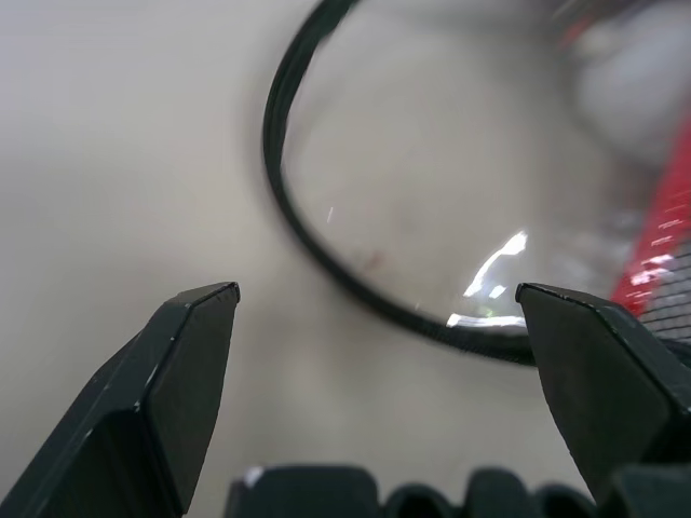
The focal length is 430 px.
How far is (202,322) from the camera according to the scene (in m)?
0.078

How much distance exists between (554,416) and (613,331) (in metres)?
0.026

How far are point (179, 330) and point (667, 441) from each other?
7.5cm

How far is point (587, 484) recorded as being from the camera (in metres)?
0.075

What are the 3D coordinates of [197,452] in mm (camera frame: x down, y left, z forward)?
(33, 26, 73)

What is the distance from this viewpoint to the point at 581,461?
0.253ft

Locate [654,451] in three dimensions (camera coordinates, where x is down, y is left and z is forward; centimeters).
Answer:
(2.8, -4.5, 6.1)

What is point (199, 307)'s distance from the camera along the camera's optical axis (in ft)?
0.254

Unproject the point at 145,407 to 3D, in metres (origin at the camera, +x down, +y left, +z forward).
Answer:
(0.020, 0.028, 0.058)

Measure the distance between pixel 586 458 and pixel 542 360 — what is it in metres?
0.021

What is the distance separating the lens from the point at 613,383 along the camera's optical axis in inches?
2.71

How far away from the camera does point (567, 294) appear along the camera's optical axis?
0.086 m

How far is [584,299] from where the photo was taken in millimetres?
80

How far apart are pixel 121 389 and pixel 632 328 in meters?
0.081

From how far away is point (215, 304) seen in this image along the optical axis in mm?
86

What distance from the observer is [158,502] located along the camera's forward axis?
0.064m

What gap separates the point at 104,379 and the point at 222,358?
29mm
